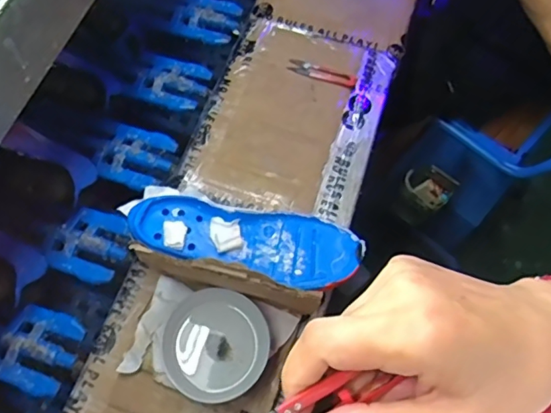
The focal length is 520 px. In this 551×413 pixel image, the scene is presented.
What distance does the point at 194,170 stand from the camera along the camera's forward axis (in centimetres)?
68.8

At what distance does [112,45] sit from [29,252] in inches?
13.35

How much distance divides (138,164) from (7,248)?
20.0cm

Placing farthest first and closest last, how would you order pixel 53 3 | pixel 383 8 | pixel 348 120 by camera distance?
pixel 383 8
pixel 348 120
pixel 53 3

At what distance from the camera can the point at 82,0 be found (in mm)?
396

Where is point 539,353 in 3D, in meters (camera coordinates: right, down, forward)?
(0.108, 0.060, 0.223)

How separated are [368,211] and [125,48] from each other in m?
0.766

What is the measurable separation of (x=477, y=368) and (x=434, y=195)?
917 millimetres

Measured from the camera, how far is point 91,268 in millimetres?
666

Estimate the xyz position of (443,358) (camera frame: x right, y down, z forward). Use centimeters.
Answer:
(6.4, 5.7, 20.5)

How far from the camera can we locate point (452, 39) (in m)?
0.905

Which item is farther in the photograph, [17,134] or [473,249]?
[473,249]

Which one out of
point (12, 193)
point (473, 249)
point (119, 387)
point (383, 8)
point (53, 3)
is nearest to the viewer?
point (53, 3)

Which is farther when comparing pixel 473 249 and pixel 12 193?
pixel 473 249

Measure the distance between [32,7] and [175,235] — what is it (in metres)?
0.288

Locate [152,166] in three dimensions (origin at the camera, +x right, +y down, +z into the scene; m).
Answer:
(-0.174, -0.057, 0.725)

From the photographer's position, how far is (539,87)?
3.041ft

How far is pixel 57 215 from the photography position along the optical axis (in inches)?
26.45

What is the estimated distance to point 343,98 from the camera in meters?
0.752

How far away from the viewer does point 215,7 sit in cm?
85.7

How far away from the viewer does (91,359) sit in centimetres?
58.4

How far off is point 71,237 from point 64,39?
0.345 m

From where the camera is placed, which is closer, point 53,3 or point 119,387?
point 53,3
